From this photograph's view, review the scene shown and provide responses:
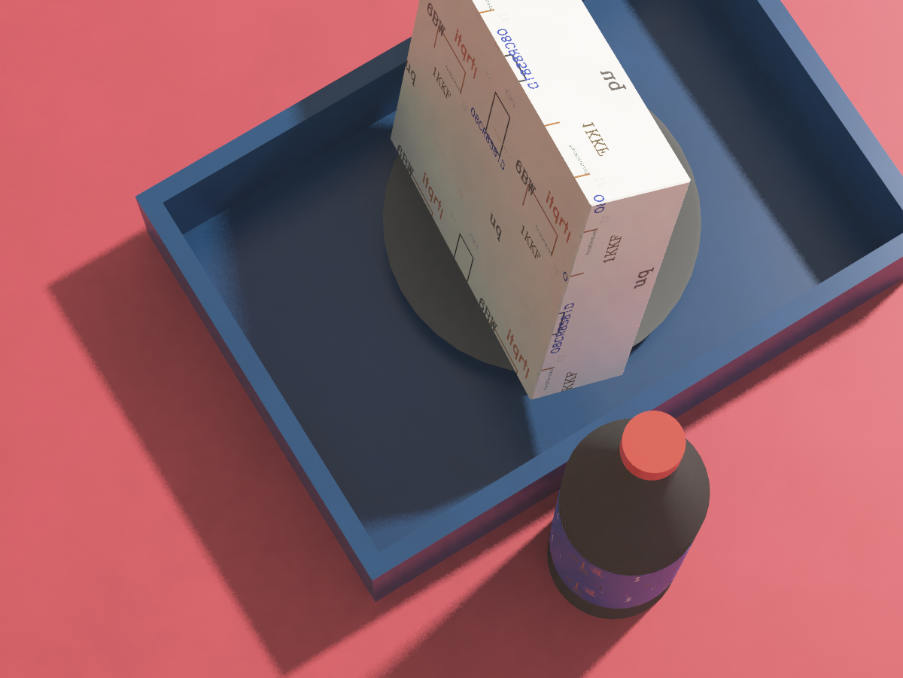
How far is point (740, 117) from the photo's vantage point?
5.231 ft

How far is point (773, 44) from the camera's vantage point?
5.094 ft

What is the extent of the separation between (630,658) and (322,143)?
1.162ft

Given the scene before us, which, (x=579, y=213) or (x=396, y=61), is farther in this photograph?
(x=396, y=61)

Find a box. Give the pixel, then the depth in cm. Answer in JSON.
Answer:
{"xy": [539, 179], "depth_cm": 137.6}

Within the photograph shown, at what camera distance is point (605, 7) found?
1.612m

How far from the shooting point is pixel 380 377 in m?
1.552

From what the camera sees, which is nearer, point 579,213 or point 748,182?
point 579,213

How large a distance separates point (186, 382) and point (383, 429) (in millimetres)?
120

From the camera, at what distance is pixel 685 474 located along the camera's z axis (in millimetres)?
1315

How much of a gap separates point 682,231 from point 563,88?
0.213m

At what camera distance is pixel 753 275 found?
1569 millimetres

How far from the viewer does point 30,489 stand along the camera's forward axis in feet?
5.042

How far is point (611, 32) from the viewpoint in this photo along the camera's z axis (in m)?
1.608

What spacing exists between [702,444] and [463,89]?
265 mm

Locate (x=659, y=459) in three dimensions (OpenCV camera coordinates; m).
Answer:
(0.098, 0.057, 1.236)

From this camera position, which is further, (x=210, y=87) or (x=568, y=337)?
(x=210, y=87)

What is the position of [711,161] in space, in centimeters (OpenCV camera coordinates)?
(15.7, -10.7, 158.7)
